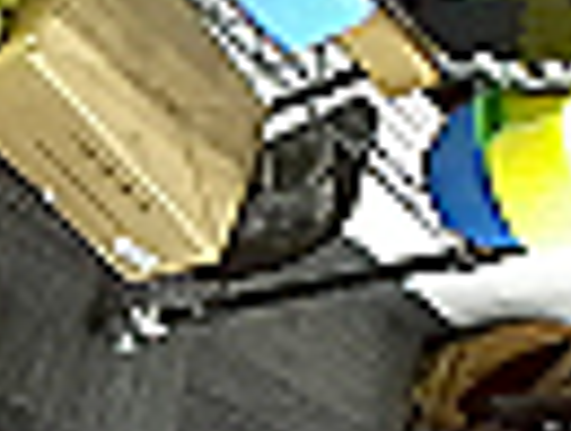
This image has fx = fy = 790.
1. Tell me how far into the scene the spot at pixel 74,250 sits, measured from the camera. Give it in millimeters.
1183 mm
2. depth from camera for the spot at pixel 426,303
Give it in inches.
78.2 in
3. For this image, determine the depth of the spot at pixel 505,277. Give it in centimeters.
183.7 cm
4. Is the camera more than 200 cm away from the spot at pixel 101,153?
no
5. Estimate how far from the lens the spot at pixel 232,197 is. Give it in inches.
37.8 in
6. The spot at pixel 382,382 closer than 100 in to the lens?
yes
